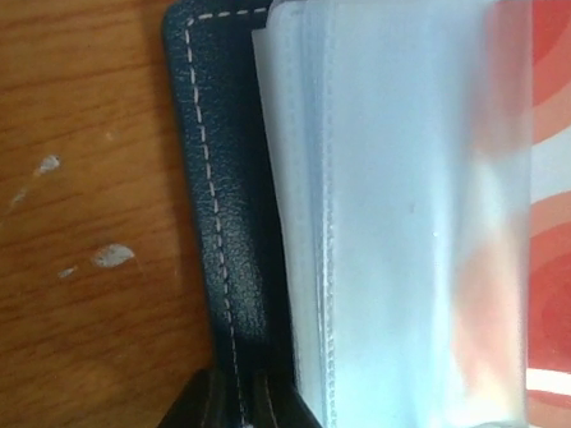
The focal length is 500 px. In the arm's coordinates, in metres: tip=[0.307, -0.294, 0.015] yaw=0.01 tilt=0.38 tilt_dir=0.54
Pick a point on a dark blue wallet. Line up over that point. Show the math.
Dark blue wallet: pixel (207, 27)
Spot straight below the gripper: (237, 400)
Error right in the picture ≈ -0.004 m
Error up in the picture ≈ 0.067 m
Picture right, in the arm's axes = (cos(yaw), sin(yaw)) = (cos(0.01), sin(0.01)) = (1.000, 0.010)
Picture up, in the arm's axes = (-sin(yaw), cos(yaw)) = (-0.010, 1.000)
Move = error right × picture right + error up × picture up = -0.004 × (1.000, 0.010) + 0.067 × (-0.010, 1.000) = (-0.005, 0.067) m
New position = tip + move = (0.307, -0.294) + (-0.005, 0.067) = (0.302, -0.227) m
Length of the move = √((-0.005)² + 0.067²) = 0.067 m
Lined up before moving (within 0.02 m)? 0.067 ≥ 0.02, so no
